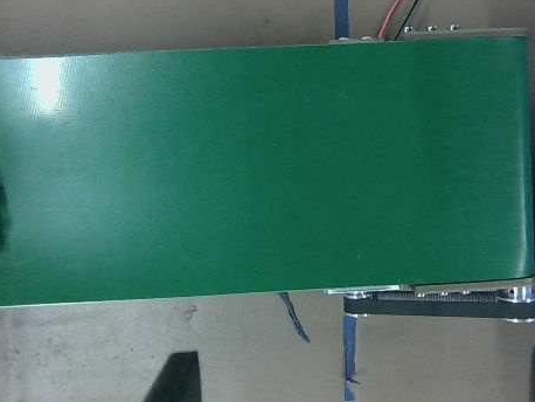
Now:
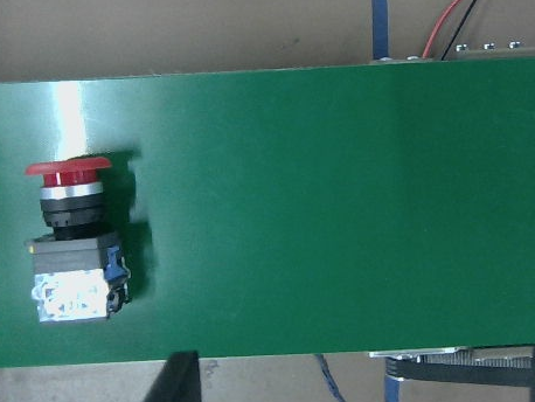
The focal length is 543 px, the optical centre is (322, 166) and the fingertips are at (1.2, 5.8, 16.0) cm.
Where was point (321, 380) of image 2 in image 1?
[288, 321]
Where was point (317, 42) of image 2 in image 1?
[285, 23]
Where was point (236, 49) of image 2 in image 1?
[212, 28]
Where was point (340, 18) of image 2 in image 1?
[306, 1]
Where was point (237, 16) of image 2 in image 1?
out of view
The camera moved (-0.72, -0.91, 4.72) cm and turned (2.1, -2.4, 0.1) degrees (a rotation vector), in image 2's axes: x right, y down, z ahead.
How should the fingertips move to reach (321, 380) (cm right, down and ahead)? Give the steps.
Same point in image 1: (288, 321)
Lens distortion: small
Without the rotation = (288, 321) rotated by (-2.1, 2.4, -0.1) degrees = (311, 343)
Shift in y = 343 - 380 = -37 px
Pixels from centre = 343 - 166 = 177 px
Depth = (focal length * move down - pixels from centre * move ahead) / shift = (543 * (-0.91) - 177 * 4.72) / (-37) = (-494.13 - 835.44) / (-37) = -1329.57 / (-37) = 35.9 cm
Right of the camera = (x - centre x) * depth / focal length = (321 - 322) * 35.9 / 543 = -0.1 cm
Down from the camera = (y - centre y) * depth / focal length = (380 - 166) * 35.9 / 543 = 14.1 cm
From the fingertips = (right, down, depth) - fingertips = (-0.1, 14.1, 35.9) - (1.2, 5.8, 16.0) = (-1.3, 8.3, 19.9) cm
Between the fingers? no
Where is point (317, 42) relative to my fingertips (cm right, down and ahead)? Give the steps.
Same point in image 1: (285, 23)
Lens distortion: small
Without the rotation = (285, 23) rotated by (-2.1, 2.4, -0.1) degrees = (308, 44)
Shift in x = 308 - 317 = -9 px, too small to triangulate
Depth by eye ≈ 35.6 cm
Right of the camera = (x - centre x) * depth / focal length = (317 - 322) * 35.6 / 543 = -0.3 cm
Down from the camera = (y - centre y) * depth / focal length = (42 - 166) * 35.6 / 543 = -8.1 cm
From the fingertips = (right, down, depth) - fingertips = (-0.3, -8.1, 35.6) - (1.2, 5.8, 16.0) = (-1.5, -13.9, 19.6) cm
Between the fingers? no
